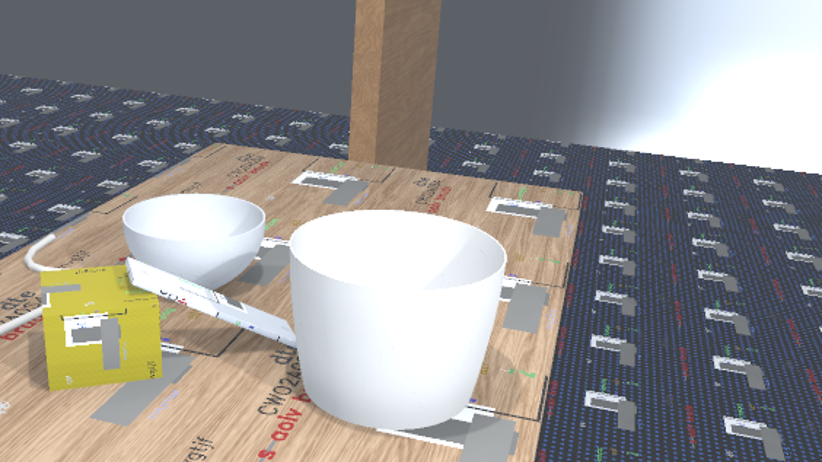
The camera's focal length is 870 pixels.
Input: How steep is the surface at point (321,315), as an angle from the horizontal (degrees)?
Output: 85 degrees
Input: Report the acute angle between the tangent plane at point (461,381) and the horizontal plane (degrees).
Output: 81 degrees
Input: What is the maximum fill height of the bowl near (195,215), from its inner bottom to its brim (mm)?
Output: 61 millimeters
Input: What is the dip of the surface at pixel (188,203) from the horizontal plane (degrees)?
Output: 85 degrees
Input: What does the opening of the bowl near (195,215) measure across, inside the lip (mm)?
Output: 119 millimeters
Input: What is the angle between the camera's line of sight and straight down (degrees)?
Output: 70 degrees
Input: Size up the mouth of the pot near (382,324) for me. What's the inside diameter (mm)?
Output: 147 millimeters
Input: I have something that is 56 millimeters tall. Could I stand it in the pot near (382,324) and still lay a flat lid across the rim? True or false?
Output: true
